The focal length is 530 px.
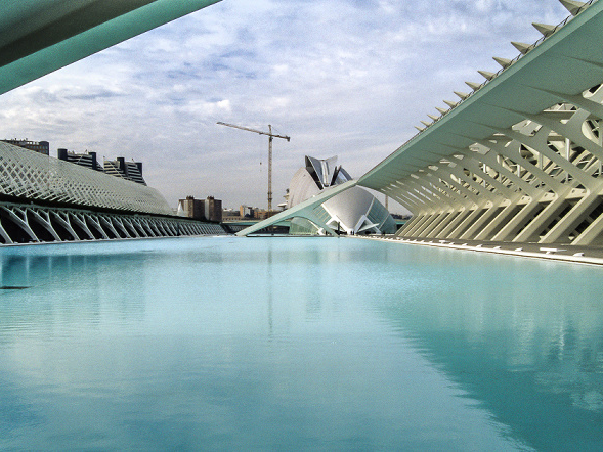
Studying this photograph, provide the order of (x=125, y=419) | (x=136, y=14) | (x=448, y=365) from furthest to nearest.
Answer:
(x=136, y=14) → (x=448, y=365) → (x=125, y=419)

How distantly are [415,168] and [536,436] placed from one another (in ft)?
115

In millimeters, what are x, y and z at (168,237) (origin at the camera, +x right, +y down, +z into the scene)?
(-14771, 1306, 58790)

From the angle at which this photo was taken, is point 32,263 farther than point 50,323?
Yes

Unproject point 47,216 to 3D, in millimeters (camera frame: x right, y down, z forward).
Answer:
(-16725, -641, 34700)

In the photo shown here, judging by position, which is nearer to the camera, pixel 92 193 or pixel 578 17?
pixel 578 17

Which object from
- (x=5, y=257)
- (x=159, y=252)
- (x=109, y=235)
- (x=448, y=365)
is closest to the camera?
(x=448, y=365)

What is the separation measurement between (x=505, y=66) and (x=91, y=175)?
2168 inches

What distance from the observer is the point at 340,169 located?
68.8 m

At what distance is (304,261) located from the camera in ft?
50.9

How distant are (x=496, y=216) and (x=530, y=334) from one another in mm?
28011

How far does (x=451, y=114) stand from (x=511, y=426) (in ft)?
68.4

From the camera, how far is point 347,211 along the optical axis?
58652mm

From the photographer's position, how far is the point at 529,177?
31.2 metres

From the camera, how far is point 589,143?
18085 mm

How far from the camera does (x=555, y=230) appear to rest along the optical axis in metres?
20.0

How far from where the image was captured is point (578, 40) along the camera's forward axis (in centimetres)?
1313

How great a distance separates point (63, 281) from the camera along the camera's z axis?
9315 mm

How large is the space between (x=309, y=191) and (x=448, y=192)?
1183 inches

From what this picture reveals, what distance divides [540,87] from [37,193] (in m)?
39.5

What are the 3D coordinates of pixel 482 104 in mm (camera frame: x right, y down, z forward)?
(6657, -4461, 19790)

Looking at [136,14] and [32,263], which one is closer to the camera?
[136,14]

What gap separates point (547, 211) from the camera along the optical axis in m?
22.7
